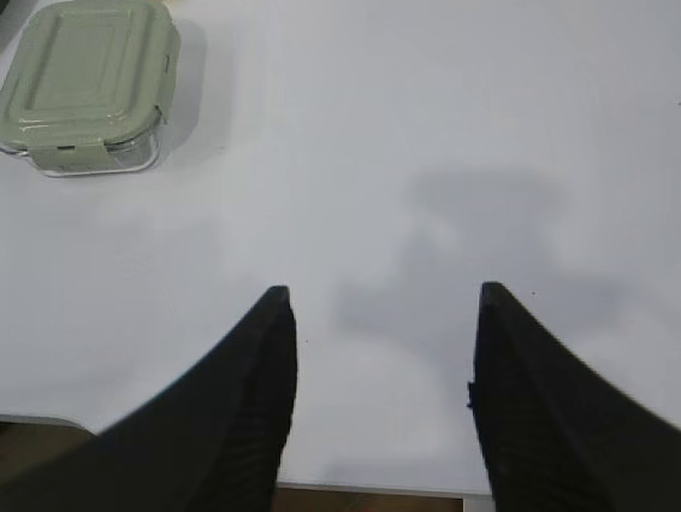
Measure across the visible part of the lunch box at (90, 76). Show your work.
Actual span ≈ 12.3 cm
Opposite edges: (90, 0), (90, 174)
Span in pixels = 174 - 0 = 174 px
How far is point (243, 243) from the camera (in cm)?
38.5
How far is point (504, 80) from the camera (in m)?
0.475
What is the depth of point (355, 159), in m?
0.427
